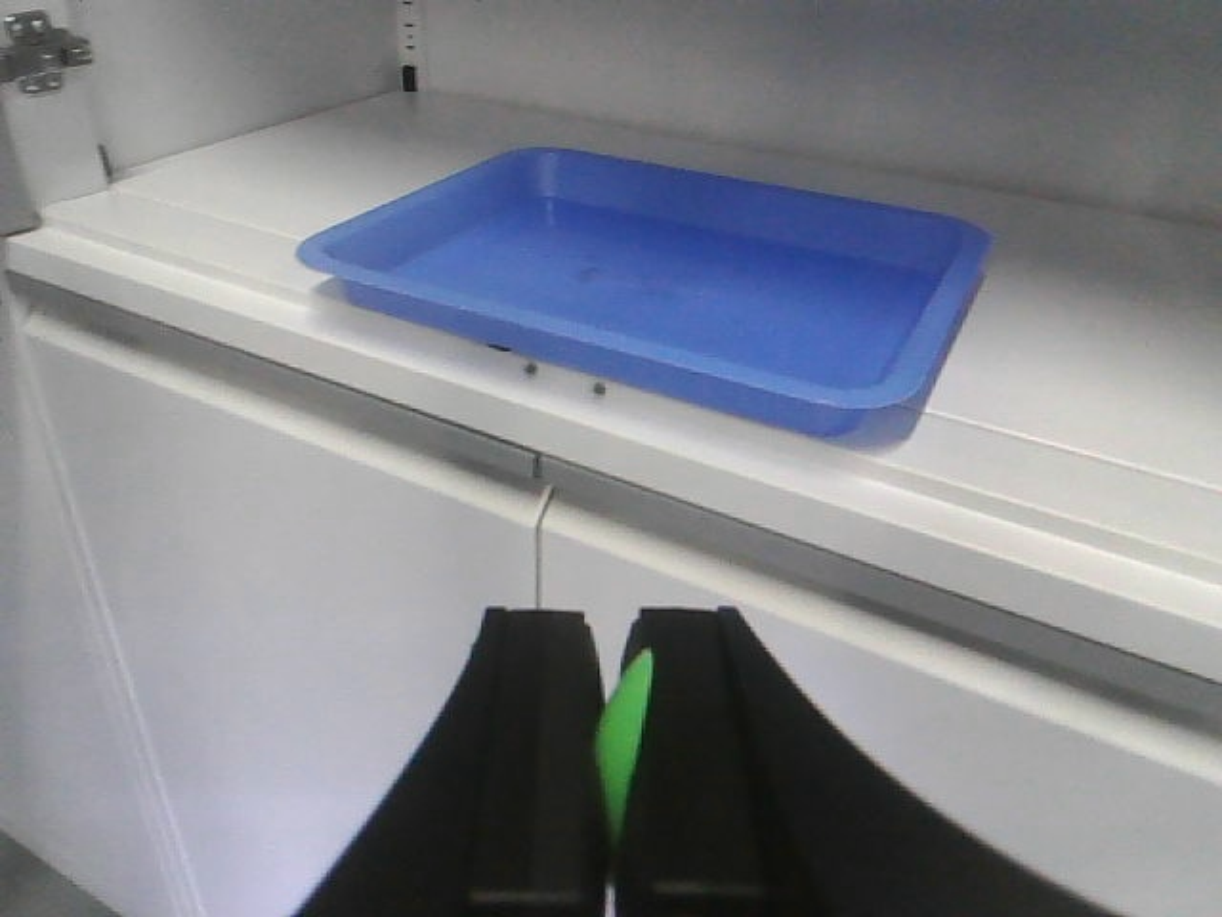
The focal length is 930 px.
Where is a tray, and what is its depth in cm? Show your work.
Location: (799, 310)
Edge pixels: (332, 227), (952, 338)
Span in pixels = sqrt((952 - 332)^2 + (338 - 227)^2) = 630 px
Real span ≈ 33.8 cm
Depth = focal length * real span / span in pixels = 930 * 33.8 / 630 = 49.9 cm
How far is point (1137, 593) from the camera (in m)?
0.346
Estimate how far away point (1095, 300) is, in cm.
55.2
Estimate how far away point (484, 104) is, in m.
0.909
